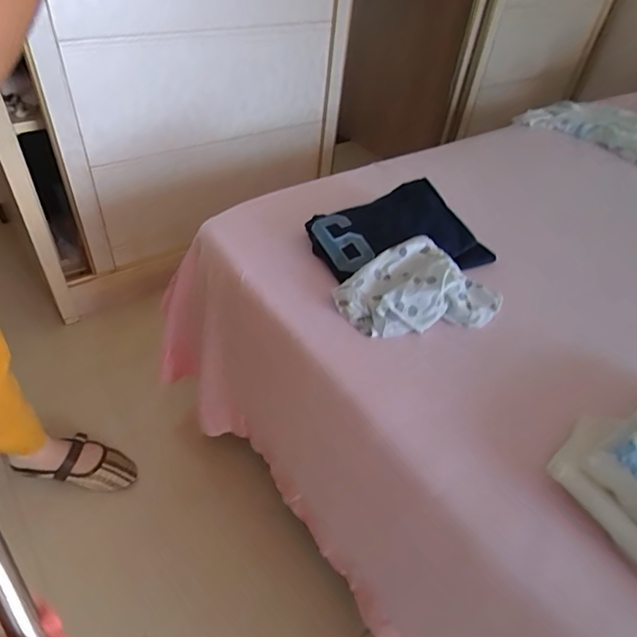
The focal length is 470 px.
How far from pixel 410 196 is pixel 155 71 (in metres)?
0.66

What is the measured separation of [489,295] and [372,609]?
49.9 centimetres

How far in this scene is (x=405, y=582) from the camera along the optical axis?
62.5 cm

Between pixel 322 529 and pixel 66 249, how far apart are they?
96.9cm

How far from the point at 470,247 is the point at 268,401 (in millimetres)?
419

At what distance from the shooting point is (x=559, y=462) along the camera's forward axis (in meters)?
0.48

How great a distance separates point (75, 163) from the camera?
3.325ft

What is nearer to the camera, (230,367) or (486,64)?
(230,367)

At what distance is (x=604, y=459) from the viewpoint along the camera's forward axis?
460 mm

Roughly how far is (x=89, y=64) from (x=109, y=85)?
57mm

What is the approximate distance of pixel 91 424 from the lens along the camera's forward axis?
1.20 metres

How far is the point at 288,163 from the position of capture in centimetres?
134.6

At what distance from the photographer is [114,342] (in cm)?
125.5

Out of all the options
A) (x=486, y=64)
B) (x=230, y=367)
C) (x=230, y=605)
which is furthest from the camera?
(x=486, y=64)

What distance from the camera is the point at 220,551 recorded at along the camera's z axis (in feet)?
3.21

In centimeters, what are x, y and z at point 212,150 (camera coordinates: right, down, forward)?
(-27.5, -43.3, 122.7)

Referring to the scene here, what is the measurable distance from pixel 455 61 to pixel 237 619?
5.857 feet

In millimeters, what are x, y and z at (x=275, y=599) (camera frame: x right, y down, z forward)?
(-86, 556, 897)

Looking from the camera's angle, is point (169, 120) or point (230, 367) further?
point (169, 120)

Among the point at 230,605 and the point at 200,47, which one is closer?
the point at 230,605

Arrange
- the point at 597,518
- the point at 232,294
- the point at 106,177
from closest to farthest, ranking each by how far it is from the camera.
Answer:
the point at 597,518, the point at 232,294, the point at 106,177

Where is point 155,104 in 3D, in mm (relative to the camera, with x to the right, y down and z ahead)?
(-376, -494, 1094)

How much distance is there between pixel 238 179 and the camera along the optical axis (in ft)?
4.22
